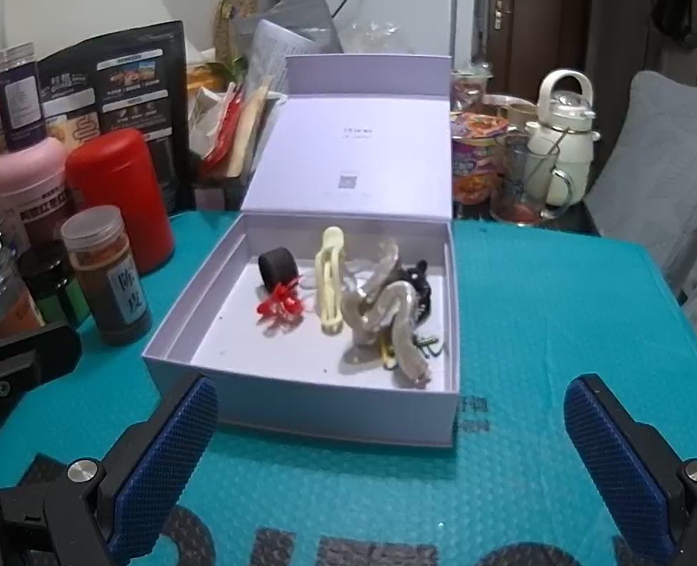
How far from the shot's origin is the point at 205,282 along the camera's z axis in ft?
1.274

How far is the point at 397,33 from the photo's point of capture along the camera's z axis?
0.762 m

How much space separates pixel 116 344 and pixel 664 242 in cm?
79.7

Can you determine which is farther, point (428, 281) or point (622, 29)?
point (622, 29)

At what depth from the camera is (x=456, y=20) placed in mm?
931

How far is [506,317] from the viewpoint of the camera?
392 mm

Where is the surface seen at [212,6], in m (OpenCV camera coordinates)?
(-0.322, -0.608, 0.824)

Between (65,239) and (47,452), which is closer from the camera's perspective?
(47,452)

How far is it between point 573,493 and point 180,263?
1.475ft

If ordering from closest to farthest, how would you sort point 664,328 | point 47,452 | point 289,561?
point 289,561
point 47,452
point 664,328

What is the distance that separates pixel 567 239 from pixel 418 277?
207 millimetres

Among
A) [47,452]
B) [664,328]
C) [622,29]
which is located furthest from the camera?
[622,29]

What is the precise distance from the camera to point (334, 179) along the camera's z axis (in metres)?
0.470

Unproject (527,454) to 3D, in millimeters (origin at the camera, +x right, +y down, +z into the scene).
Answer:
(121, 122, 275)

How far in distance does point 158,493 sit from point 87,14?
28.17 inches

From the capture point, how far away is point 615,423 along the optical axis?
0.262ft

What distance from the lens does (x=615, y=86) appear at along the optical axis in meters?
2.692

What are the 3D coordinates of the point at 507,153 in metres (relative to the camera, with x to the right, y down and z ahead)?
(0.193, -0.156, 0.497)

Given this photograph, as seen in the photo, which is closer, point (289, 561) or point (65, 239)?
point (289, 561)

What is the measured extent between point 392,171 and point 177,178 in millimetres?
283

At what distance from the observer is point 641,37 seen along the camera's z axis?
220.3 cm

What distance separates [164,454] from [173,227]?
1.671ft

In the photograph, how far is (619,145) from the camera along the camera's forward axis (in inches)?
32.65
